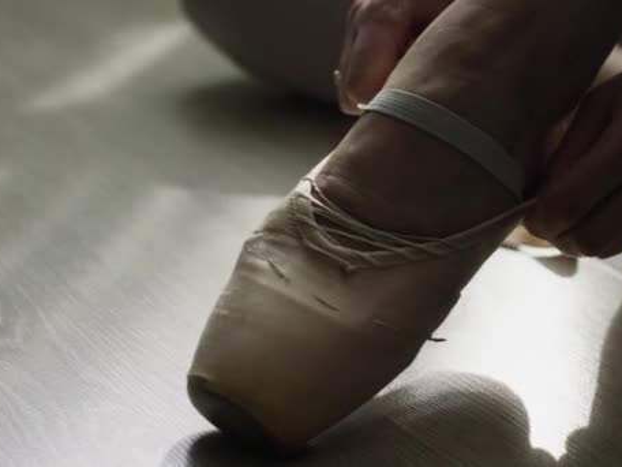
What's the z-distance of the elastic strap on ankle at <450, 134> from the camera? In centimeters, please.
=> 63.9 centimeters
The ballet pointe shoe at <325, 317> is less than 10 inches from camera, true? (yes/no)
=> No
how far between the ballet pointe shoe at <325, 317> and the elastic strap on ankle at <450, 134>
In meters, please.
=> 0.094 meters
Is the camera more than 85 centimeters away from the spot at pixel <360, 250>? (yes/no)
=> No
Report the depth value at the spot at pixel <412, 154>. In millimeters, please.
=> 639 millimeters
